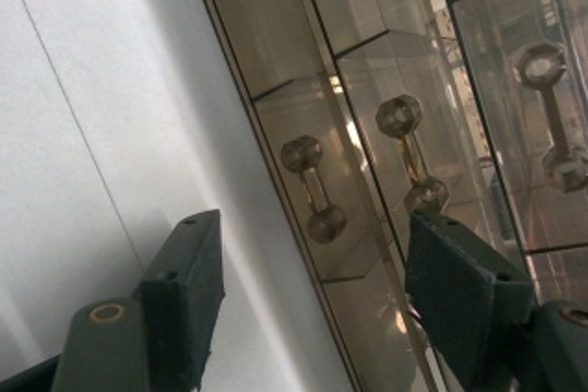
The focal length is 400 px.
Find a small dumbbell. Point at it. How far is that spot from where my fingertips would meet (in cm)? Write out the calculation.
Where the fingertips would meet: at (310, 241), depth ≈ 11.2 cm
Small dumbbell: at (302, 150), depth ≈ 13.3 cm
Ahead = object depth - fingertip depth = 13.3 - 11.2 = 2.1 cm
Right of the fingertips ≈ -0.1 cm
Down from the fingertips ≈ -2.9 cm
Distance = sqrt(ahead^2 + right^2 + down^2) = sqrt(2.1^2 + (-0.1)^2 + (-2.9)^2) = 3.6 cm
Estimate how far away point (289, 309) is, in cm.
14.1
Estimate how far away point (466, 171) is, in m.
0.112
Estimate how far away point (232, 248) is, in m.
0.125
